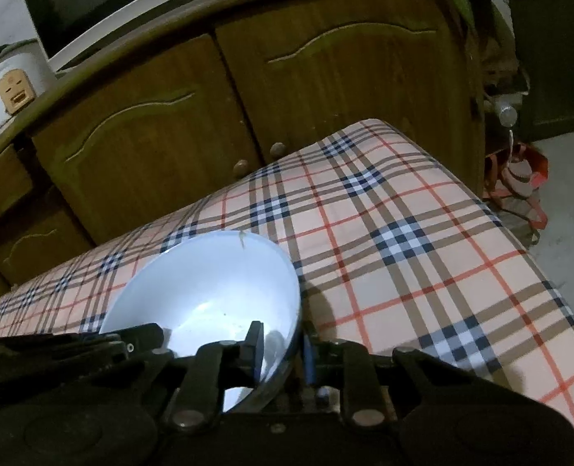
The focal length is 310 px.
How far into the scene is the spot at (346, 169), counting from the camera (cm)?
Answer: 33.5
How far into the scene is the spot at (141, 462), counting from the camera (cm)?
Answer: 3.7
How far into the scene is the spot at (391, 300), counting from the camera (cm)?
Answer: 18.9
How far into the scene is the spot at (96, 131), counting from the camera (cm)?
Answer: 40.4
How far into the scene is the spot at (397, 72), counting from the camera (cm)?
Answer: 39.1
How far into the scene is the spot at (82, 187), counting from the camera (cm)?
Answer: 45.5
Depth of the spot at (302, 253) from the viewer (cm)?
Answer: 25.3
